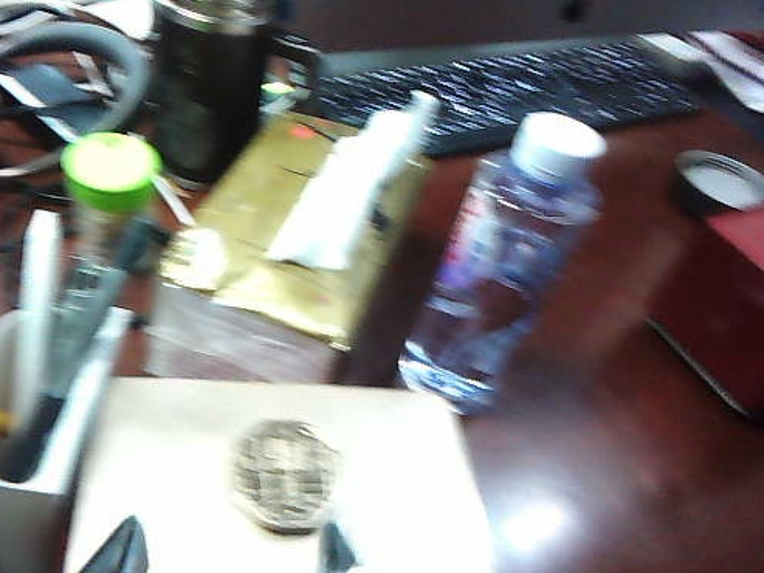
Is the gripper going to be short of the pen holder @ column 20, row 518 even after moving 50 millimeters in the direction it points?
Yep
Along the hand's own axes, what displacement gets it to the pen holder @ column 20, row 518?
Left 92 millimeters, down 133 millimeters, forward 107 millimeters
